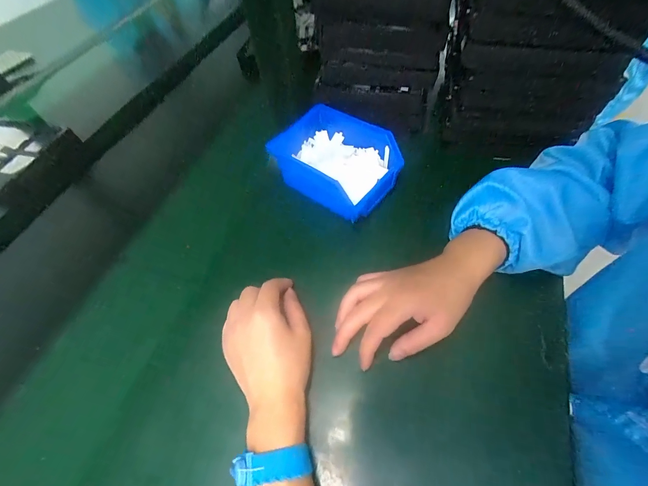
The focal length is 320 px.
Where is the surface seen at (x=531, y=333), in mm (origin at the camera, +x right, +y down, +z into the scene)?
(209, 91, 320)

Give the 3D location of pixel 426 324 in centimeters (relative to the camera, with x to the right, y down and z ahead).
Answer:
(9.5, 7.5, 29.3)

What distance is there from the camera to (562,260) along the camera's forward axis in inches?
11.84

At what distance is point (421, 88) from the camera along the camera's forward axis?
0.420 metres

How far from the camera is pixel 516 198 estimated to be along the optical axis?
0.311 metres

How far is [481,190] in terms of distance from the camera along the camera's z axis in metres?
0.332

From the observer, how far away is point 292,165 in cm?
38.8

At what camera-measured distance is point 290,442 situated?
24.1 cm

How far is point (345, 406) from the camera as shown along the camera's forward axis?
296 millimetres

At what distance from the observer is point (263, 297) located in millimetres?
299

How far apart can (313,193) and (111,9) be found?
4.472 feet

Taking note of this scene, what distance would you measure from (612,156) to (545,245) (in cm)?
11.0

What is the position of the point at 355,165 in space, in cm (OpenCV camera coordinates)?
(4.2, -10.3, 42.2)

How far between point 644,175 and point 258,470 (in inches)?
16.04

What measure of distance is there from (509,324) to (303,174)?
28.2 centimetres

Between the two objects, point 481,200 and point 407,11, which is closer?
point 407,11

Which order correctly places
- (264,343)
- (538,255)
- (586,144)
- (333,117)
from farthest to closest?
(333,117) → (586,144) → (538,255) → (264,343)

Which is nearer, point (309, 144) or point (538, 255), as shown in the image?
point (538, 255)

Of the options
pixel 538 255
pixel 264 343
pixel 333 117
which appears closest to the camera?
pixel 264 343

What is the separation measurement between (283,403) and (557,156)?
366mm

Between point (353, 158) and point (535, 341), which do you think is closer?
point (535, 341)

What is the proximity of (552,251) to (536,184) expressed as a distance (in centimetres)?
6.9

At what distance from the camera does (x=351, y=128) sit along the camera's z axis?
0.410 m
